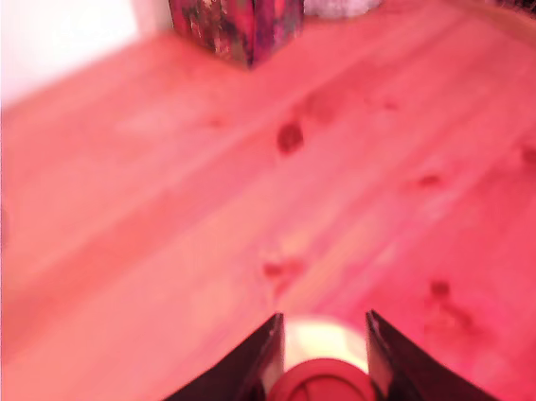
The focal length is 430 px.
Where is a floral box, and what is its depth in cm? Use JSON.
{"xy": [238, 23], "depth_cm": 44.1}
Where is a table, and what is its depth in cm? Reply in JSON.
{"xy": [426, 189], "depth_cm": 38.7}
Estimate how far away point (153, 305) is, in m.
0.319
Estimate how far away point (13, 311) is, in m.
0.313
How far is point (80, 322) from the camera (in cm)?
31.1
